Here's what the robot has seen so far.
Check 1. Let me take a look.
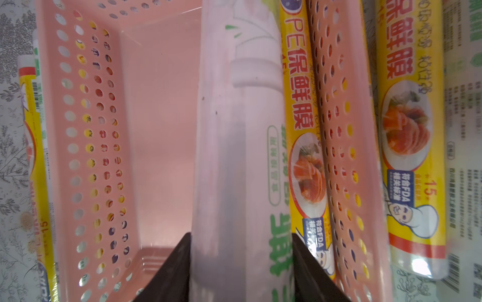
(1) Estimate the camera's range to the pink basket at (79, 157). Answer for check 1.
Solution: 6.9 inches
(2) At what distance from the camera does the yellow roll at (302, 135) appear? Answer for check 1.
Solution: 5.9 inches
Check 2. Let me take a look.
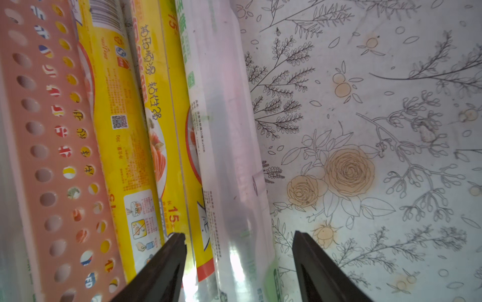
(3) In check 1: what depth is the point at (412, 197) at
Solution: 5.4 inches
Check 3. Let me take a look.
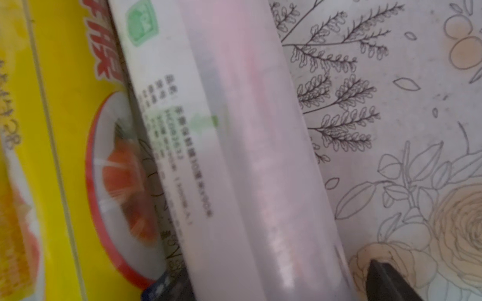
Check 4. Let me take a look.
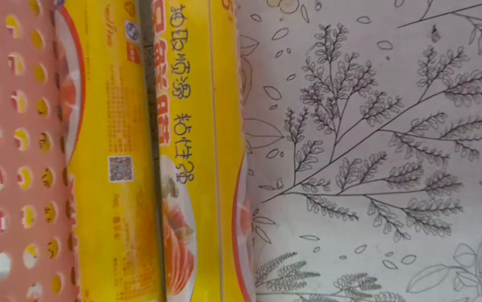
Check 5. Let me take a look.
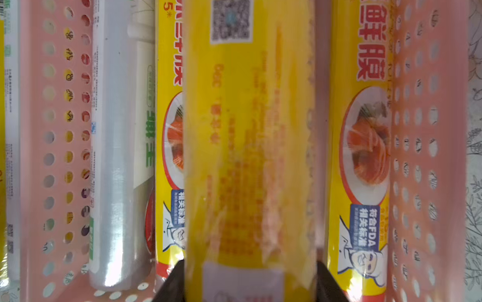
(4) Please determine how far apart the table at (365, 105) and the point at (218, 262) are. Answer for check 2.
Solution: 6.5 inches
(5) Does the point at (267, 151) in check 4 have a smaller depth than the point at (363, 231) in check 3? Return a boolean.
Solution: false
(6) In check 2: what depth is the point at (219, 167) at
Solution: 4.6 inches
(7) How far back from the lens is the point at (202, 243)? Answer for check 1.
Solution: 2.9 inches
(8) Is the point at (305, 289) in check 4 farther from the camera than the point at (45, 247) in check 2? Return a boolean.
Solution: true
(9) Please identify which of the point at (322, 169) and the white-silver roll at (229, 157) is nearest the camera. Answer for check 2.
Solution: the white-silver roll at (229, 157)
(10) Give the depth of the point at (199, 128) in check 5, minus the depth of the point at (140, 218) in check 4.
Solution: -3.6 inches
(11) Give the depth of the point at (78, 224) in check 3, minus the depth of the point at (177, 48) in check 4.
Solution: -2.2 inches
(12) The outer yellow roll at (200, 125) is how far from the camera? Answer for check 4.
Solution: 5.9 inches
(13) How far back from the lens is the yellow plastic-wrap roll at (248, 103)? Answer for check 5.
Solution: 2.6 inches
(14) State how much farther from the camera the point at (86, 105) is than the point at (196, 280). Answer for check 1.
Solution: 4.5 inches
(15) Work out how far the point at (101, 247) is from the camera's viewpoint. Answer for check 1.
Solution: 7.4 inches
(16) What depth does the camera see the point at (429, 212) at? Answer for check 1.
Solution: 5.2 inches
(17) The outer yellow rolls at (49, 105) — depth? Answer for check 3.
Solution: 3.8 inches
